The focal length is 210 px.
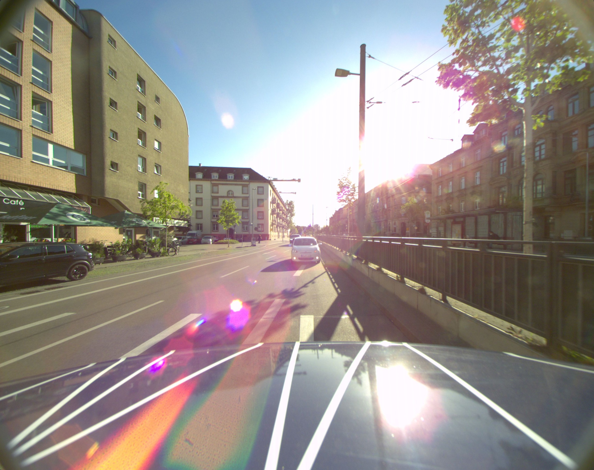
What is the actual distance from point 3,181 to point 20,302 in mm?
11643

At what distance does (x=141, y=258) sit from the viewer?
563 inches

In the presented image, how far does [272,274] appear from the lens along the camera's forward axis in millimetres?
9267

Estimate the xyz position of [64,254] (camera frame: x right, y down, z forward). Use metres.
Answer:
(-9.16, 0.68, 8.16)

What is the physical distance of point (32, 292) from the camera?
7336mm

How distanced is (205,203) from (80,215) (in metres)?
41.7

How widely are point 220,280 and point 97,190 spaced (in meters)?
16.9

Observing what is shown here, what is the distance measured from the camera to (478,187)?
32243 millimetres

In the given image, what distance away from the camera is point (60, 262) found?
7.94 meters

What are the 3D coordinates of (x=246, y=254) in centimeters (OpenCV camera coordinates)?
(-500, 165, 2028)

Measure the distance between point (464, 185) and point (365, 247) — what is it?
3879cm

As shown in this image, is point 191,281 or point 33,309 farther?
point 191,281

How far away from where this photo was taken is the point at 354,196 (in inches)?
556

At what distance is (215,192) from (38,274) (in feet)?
156

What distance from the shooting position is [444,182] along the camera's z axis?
40.0m

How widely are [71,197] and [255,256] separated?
49.1 feet

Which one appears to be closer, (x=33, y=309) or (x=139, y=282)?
(x=33, y=309)

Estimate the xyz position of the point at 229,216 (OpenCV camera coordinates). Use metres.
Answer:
(-9.29, -2.72, 27.99)

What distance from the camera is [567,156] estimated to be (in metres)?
21.2

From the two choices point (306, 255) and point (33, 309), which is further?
point (306, 255)

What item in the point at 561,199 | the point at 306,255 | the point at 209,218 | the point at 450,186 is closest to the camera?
the point at 306,255

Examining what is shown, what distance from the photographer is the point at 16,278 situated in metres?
6.82

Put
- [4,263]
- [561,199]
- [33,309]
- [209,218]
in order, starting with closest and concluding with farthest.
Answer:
[33,309]
[4,263]
[561,199]
[209,218]
